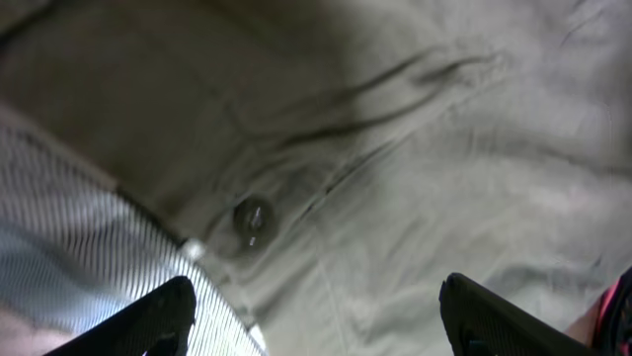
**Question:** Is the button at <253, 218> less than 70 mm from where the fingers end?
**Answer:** yep

